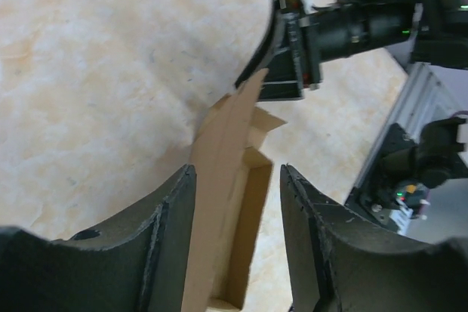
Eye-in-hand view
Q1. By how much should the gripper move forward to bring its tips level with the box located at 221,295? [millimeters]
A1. In the gripper's forward direction, the gap from the tips to the box located at 221,295 measures 18 mm.

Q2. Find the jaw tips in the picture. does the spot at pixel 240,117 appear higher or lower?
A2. In the picture, the spot at pixel 240,117 appears higher than the jaw tips.

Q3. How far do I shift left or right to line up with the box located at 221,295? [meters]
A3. Measured sideways from the fingers, the position of the box located at 221,295 is 0.018 m to the left.

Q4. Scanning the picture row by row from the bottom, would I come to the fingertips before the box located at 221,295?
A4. No.

